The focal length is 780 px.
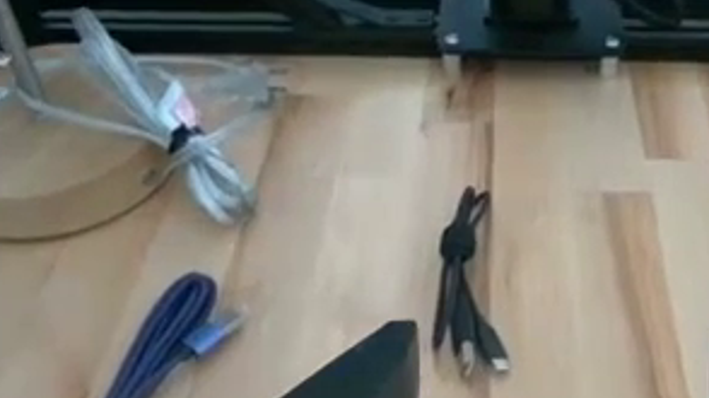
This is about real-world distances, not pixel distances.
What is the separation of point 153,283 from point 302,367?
99 mm

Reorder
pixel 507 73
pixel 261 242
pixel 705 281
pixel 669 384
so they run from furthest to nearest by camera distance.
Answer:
pixel 507 73 → pixel 261 242 → pixel 705 281 → pixel 669 384

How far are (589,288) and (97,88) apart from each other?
11.68 inches

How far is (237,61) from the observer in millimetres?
567

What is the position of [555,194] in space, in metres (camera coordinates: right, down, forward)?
(0.117, -0.003, 0.443)

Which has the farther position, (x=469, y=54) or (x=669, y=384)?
(x=469, y=54)

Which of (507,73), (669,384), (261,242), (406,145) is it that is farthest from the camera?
(507,73)

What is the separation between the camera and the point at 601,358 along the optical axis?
36.1cm

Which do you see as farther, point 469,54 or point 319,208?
point 469,54

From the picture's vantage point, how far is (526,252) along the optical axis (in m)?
0.414

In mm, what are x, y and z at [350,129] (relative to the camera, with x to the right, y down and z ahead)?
(0, -44, 503)

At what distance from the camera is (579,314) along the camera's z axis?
38.1 centimetres

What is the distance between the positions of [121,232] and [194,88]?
0.354ft

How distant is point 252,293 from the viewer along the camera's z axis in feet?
1.370

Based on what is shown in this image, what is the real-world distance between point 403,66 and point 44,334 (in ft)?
0.907

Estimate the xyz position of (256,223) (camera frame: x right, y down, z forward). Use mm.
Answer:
(-52, 14, 454)

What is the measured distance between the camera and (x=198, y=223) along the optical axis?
1.504 feet

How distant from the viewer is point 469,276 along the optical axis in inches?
16.06

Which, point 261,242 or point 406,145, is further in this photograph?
point 406,145

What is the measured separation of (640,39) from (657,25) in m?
0.022

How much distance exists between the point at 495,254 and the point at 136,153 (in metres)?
0.203

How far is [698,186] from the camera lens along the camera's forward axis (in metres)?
0.435

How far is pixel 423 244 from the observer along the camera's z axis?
42.7 centimetres
